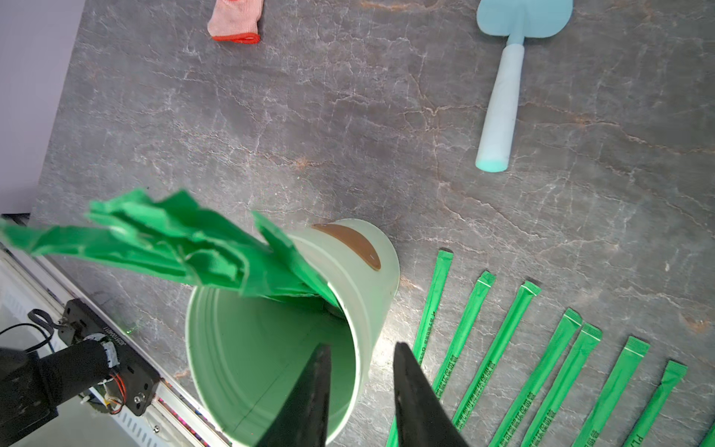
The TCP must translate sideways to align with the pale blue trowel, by 5.5 inches to the right.
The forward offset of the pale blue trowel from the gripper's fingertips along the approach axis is 8.1 inches.
